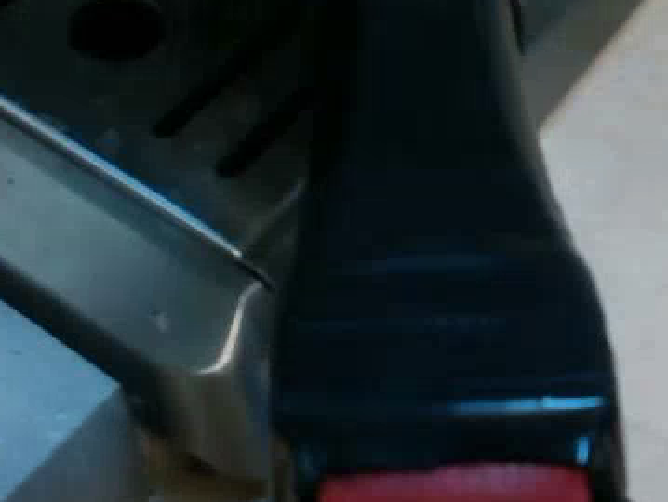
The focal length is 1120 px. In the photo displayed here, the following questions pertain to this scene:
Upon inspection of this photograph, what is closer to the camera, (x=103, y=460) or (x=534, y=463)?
(x=534, y=463)

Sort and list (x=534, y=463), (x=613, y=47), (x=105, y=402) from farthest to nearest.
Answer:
(x=613, y=47), (x=105, y=402), (x=534, y=463)

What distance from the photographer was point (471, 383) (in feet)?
0.259

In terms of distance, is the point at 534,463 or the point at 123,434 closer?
the point at 534,463

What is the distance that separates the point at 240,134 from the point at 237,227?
2.3 centimetres

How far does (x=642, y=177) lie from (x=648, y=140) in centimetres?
1.3

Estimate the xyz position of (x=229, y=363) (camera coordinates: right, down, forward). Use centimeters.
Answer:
(-1.9, 2.0, 20.3)

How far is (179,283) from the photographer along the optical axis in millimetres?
206

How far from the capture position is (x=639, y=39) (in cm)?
31.9

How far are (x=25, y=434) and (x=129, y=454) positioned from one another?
1.11 inches

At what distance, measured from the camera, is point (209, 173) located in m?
0.218

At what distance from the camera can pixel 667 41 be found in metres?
0.320

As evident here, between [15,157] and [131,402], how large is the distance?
52 millimetres

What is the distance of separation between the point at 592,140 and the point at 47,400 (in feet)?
0.541

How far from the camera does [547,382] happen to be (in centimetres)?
7.9

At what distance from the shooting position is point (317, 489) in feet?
0.258

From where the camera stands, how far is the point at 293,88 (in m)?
0.231

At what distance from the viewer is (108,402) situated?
200 mm

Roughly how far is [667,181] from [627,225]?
0.062 feet

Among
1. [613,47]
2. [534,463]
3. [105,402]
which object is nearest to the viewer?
[534,463]

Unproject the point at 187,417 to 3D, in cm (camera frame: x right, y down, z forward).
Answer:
(-2.8, 3.2, 21.5)

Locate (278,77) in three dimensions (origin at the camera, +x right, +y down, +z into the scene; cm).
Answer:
(-1.1, -3.5, 23.3)

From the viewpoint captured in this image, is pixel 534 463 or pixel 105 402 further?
pixel 105 402
